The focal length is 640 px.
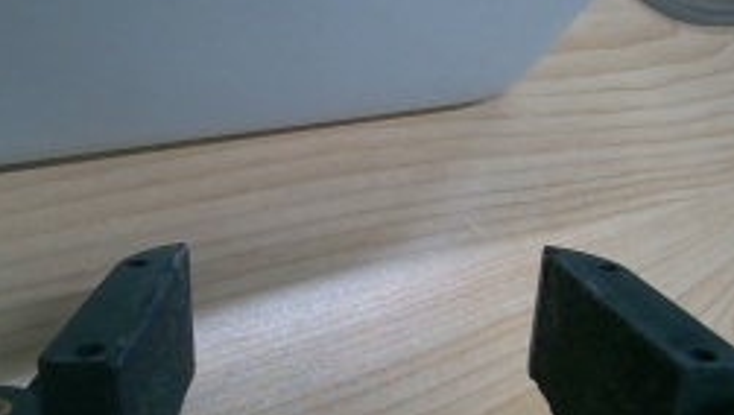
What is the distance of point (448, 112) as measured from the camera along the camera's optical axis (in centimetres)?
19.1

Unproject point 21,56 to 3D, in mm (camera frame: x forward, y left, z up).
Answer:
(98, 55, 24)

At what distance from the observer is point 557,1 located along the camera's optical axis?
163mm

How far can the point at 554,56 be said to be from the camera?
0.766 feet

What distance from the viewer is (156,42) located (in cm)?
11.0

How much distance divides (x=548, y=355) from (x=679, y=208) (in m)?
0.133

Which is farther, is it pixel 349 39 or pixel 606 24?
pixel 606 24

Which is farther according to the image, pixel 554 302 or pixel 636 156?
pixel 636 156

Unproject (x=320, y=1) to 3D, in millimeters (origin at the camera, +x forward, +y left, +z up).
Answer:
(121, 9, 38)

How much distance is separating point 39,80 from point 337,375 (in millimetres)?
78

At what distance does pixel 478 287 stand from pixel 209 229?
66mm

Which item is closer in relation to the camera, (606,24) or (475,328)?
(475,328)

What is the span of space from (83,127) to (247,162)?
0.040 metres

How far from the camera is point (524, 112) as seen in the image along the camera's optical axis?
0.207 m

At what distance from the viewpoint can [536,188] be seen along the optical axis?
0.614ft

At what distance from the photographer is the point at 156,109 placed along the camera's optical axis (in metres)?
0.127

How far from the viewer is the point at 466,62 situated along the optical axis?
0.552ft

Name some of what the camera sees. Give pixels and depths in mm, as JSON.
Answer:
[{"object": "box wall", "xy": [124, 24], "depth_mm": 103}]
